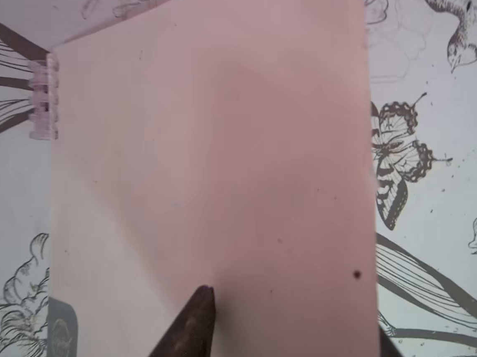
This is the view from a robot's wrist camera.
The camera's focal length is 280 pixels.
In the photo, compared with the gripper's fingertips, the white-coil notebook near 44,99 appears higher.
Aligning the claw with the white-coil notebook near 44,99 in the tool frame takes 14.2 centimeters to the left and 3.5 centimeters up.
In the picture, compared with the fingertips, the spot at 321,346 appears lower.
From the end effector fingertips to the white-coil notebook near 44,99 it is 17.8 centimeters.
